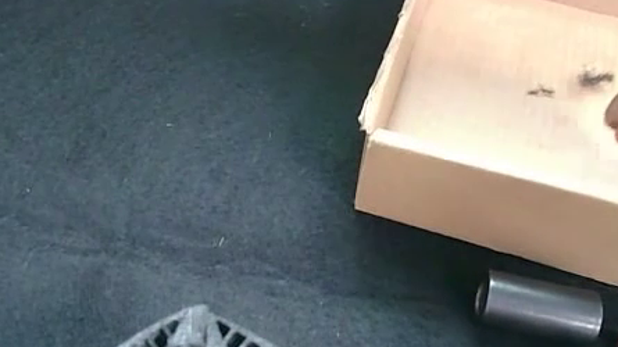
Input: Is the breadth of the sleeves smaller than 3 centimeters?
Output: yes
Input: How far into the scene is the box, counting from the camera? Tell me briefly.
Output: Maybe 19.3 centimeters.
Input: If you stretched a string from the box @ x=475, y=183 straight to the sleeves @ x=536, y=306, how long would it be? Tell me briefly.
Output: Best guess: 4.1 centimeters.
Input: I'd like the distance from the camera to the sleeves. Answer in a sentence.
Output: The camera is 19.0 centimeters from the sleeves.
